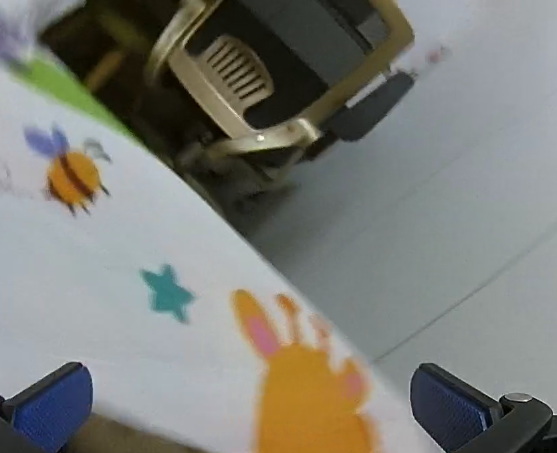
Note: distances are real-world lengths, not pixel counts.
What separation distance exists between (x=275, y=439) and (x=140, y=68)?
1.334 m

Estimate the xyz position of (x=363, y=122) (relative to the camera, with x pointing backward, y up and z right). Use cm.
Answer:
(-108.0, 22.6, 18.6)

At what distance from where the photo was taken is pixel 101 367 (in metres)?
0.240

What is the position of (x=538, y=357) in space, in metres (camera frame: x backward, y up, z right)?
(-0.818, -0.234, 0.480)

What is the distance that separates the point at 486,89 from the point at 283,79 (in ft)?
1.821

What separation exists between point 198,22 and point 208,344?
100.2 cm

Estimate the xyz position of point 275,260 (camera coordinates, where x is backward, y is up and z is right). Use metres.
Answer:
(-1.508, -0.101, -0.008)

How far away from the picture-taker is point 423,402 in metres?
0.122

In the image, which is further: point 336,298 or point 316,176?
point 316,176

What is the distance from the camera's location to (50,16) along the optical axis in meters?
0.588

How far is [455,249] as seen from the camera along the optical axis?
107.9 centimetres

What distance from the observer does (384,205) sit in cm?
131.1

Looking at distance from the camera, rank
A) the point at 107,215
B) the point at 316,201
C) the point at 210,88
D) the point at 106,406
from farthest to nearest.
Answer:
the point at 316,201 → the point at 210,88 → the point at 107,215 → the point at 106,406

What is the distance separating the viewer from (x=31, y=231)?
0.255 metres

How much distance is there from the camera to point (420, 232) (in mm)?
1178

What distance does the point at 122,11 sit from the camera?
1.367 meters

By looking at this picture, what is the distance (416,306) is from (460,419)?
40.09 inches

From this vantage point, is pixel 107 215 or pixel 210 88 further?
pixel 210 88

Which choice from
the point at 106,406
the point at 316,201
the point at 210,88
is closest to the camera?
the point at 106,406

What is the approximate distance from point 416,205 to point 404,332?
1.106ft

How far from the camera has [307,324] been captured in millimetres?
448

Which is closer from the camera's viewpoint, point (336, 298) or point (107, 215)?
point (107, 215)

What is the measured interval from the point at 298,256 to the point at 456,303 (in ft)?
1.803
